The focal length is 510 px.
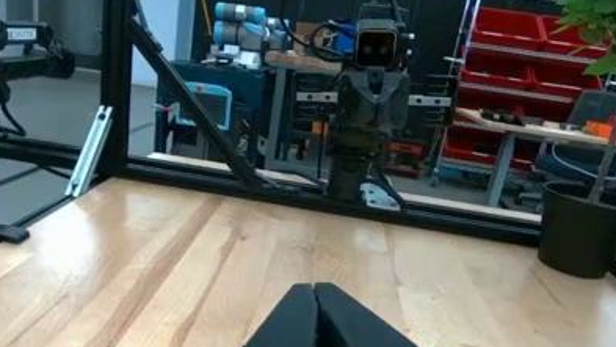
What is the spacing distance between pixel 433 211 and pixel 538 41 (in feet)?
12.63

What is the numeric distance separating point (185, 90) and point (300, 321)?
0.68 metres

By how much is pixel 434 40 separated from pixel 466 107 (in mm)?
762

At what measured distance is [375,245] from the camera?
26.02 inches

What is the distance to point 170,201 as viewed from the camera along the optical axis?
0.70m

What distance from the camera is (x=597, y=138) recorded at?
3232mm

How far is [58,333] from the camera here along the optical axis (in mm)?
367

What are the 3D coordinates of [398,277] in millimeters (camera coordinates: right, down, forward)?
(102, 118, 579)

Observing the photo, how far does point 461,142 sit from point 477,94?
498 mm

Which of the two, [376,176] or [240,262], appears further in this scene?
[376,176]

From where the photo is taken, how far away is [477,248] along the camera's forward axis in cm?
71.0

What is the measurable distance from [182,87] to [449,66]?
4.08 metres

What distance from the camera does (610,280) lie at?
0.67m

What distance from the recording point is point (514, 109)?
4.10 m

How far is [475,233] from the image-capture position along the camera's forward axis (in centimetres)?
75.2

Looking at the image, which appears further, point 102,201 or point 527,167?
point 527,167

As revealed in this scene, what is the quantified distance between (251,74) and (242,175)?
201.7 centimetres

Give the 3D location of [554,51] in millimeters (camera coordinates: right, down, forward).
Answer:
(1861, -921, 4129)

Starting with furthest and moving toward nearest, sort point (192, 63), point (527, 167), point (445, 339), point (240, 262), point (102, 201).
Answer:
point (527, 167) → point (192, 63) → point (102, 201) → point (240, 262) → point (445, 339)

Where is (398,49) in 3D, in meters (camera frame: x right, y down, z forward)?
(0.101, -0.139, 0.601)

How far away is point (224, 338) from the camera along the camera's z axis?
1.322 ft

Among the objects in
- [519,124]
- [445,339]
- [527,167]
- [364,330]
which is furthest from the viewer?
[527,167]
